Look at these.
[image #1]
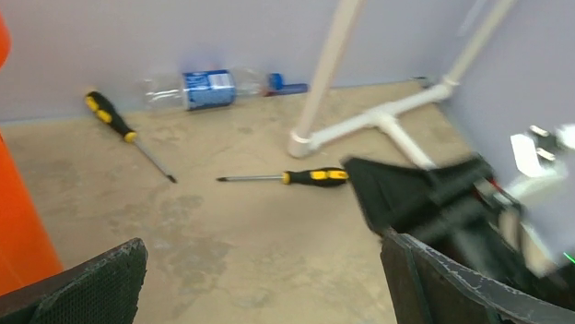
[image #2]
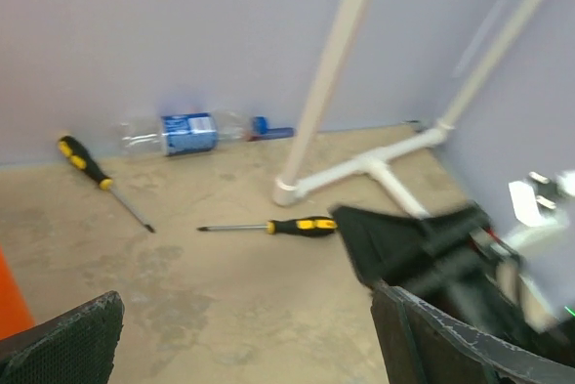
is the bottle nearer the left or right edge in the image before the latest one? left
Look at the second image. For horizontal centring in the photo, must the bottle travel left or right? right
